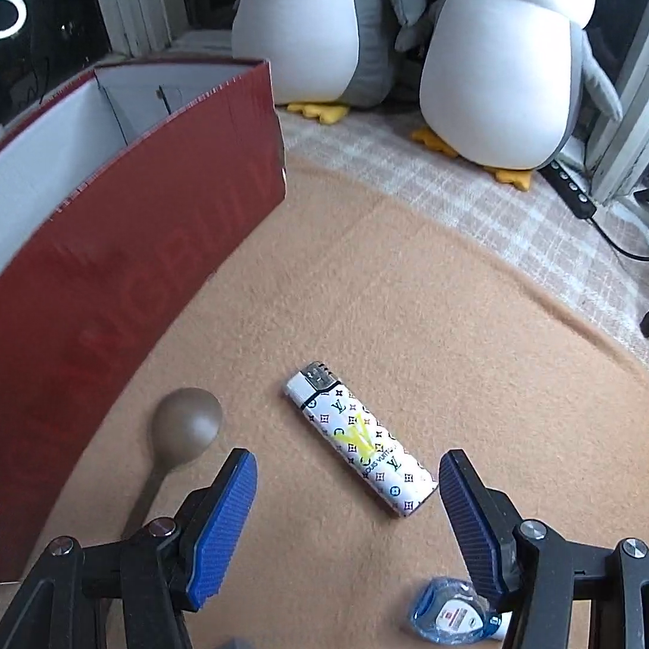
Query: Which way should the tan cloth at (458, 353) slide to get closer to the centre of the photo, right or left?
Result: left
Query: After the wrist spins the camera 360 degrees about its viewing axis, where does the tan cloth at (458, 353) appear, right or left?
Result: right
